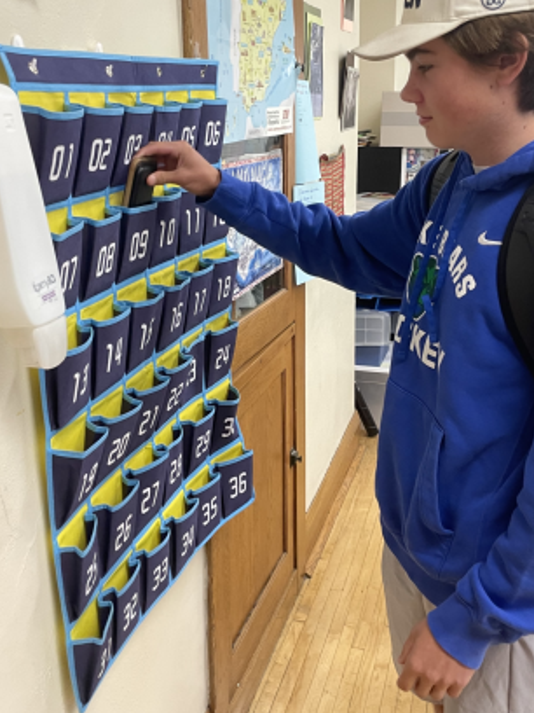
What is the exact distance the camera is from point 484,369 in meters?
0.96

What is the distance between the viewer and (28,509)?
0.90 metres

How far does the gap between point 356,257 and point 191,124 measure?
415mm

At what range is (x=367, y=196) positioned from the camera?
4197mm

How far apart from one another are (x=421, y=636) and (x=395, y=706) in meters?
1.00

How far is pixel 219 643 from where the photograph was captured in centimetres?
158

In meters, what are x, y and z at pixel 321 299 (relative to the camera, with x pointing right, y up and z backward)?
(0.18, 0.18, -2.40)

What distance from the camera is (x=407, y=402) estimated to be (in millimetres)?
1113

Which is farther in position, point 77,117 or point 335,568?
point 335,568

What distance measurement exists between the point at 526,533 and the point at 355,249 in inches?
26.0

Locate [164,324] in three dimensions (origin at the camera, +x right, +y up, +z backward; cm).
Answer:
(-15, 5, -113)

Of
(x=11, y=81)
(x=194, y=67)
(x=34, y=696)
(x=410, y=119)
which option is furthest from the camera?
(x=410, y=119)

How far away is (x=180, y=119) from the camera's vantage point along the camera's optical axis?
111cm

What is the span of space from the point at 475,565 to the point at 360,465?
7.00 feet

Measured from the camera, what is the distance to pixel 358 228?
139cm

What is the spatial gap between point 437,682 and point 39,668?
49cm

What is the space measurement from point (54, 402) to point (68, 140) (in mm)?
301

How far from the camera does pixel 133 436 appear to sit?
1076 millimetres

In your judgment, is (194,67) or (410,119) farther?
(410,119)

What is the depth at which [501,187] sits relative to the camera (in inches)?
38.2

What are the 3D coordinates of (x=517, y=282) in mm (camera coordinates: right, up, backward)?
(304, 90, -911)

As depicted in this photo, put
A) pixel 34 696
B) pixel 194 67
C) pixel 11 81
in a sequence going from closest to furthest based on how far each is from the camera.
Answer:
pixel 11 81 → pixel 34 696 → pixel 194 67

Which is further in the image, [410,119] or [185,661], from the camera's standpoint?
[410,119]
